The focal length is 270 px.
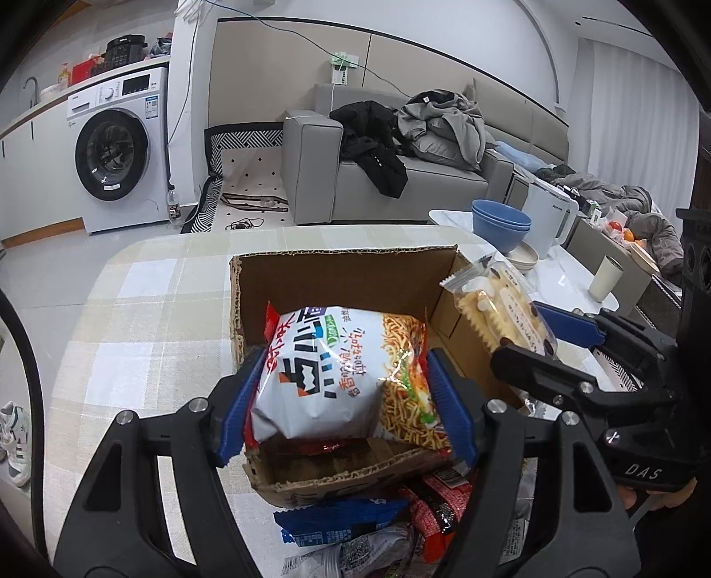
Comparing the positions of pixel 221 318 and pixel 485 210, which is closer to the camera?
pixel 221 318

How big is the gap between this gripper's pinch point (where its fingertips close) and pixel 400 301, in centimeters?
19.3

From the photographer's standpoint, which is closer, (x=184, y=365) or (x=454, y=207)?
(x=184, y=365)

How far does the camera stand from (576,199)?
1.240 m

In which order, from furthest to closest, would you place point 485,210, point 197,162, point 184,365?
point 197,162 → point 485,210 → point 184,365

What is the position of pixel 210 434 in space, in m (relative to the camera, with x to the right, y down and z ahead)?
(-0.044, 0.047, 0.068)

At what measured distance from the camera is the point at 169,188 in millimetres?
1382

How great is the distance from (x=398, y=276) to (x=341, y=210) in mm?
1231

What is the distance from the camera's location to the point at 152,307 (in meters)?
0.335

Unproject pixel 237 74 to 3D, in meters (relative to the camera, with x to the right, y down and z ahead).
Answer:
(-0.880, -1.627, 1.531)

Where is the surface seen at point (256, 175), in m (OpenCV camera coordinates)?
(-0.808, -0.927, 2.121)

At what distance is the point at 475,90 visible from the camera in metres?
2.122

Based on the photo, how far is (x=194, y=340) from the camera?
1.014 feet

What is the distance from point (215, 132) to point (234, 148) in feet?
0.750

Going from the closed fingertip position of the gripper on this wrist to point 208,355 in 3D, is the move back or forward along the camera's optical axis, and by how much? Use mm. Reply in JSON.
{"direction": "forward", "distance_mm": 166}

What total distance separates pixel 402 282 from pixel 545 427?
0.782ft

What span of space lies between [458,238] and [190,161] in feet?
5.136

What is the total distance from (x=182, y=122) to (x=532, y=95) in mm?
3895

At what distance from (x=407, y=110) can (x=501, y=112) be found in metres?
1.471

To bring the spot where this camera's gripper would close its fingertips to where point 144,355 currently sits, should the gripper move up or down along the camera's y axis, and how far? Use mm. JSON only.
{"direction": "down", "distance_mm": 58}

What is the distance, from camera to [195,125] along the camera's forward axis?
1333mm

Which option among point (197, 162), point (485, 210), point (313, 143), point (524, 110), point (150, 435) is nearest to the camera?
point (150, 435)

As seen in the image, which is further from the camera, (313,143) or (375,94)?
(375,94)

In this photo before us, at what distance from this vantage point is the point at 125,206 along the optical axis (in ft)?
4.325

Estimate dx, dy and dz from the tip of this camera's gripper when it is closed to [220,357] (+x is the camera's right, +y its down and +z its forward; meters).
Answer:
(-0.157, 0.054, 0.167)

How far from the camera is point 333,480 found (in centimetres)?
10.9

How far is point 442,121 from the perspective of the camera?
5.902 feet
